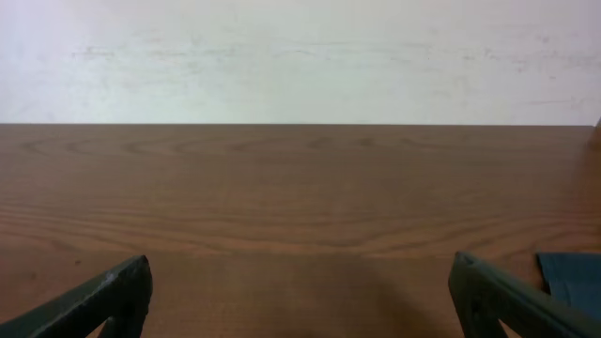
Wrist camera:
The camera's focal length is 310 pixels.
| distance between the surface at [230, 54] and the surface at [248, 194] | 28 centimeters. |
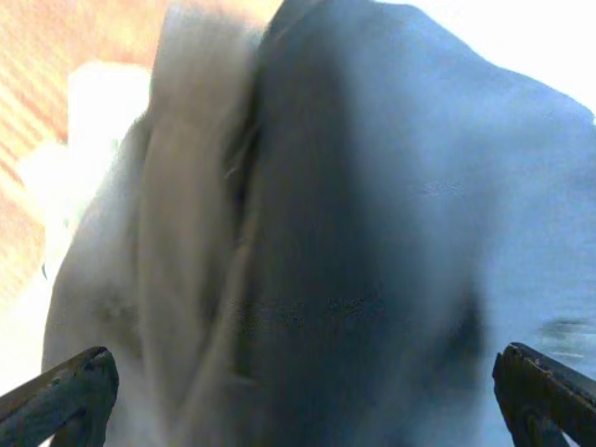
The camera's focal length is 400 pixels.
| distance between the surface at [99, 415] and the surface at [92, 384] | 1 centimeter. |
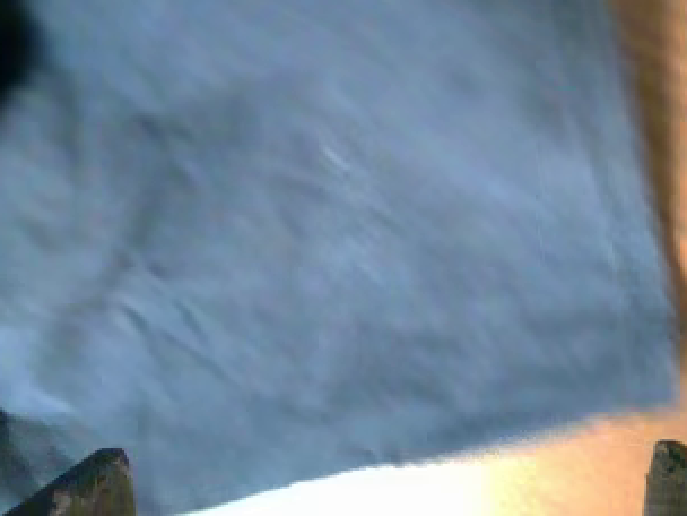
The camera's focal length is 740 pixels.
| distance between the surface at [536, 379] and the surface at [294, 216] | 9 centimeters. |
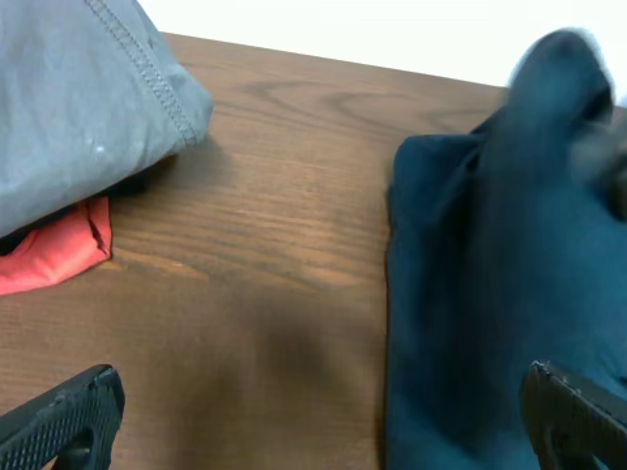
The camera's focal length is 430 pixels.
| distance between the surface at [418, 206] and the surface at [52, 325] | 28 centimeters. |
